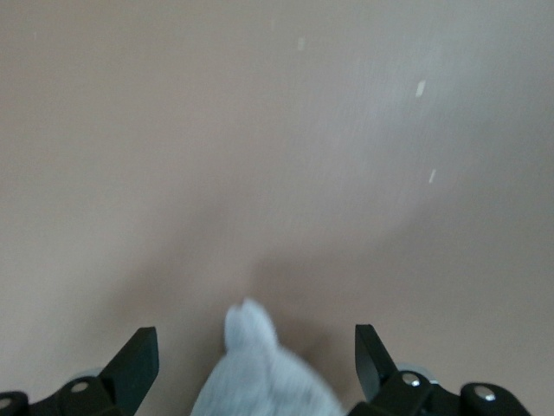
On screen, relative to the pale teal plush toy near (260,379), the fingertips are higher.
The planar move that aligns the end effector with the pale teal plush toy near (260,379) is 0.1 centimetres to the right and 2.9 centimetres down.
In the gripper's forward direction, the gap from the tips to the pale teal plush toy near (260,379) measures 0.6 centimetres.
